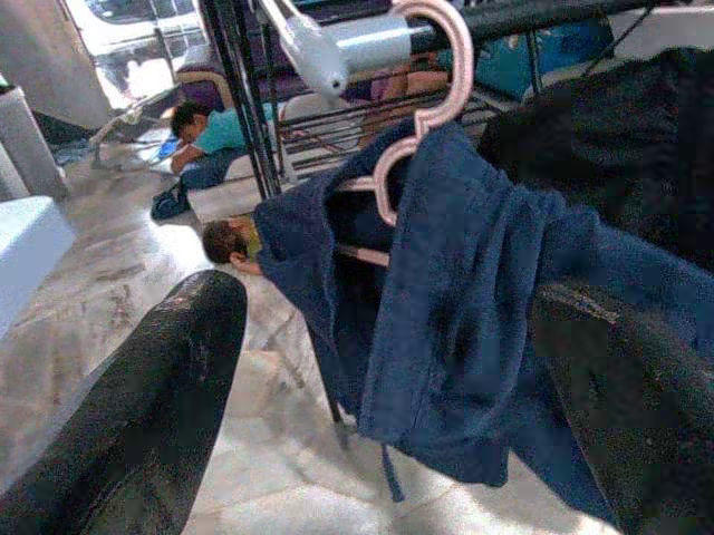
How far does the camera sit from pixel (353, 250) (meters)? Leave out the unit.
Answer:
0.358
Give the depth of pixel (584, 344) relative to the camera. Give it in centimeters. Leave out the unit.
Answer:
8.1
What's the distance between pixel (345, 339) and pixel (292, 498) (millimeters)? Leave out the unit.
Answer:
661
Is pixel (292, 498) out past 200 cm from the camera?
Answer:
no
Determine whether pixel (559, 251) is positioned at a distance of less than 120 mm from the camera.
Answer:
no
